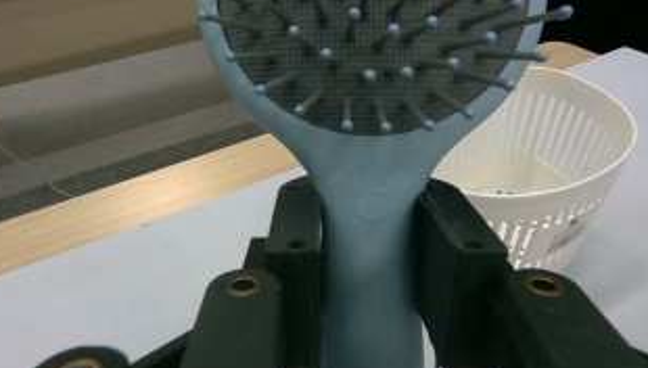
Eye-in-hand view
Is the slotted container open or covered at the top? It is open at the top.
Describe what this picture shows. A dark gripper holds a light blue hairbrush by its handle, with a white slotted plastic basket on the table behind it.
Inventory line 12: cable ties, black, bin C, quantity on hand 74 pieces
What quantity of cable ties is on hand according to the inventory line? 74 pieces
Report the point-to-point distance between the basket at pixel (x=557, y=153) and the hairbrush at pixel (x=371, y=245). 11.3 inches
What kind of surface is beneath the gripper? A white tabletop with a wooden edge
Need depth of the hairbrush at pixel (x=371, y=245) from the camera. 3.6 inches
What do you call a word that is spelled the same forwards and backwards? It is called a palindrome.
